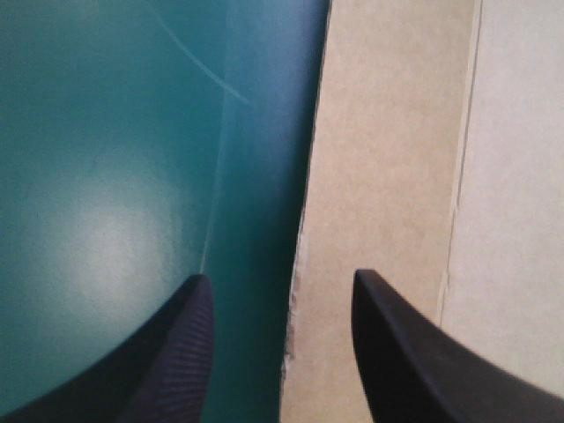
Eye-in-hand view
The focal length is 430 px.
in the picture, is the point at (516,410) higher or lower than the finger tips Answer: lower
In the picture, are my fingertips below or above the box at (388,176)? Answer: below
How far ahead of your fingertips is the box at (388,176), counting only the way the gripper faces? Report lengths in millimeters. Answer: 107 millimeters
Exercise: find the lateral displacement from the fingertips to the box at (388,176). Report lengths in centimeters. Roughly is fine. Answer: right 5 centimeters
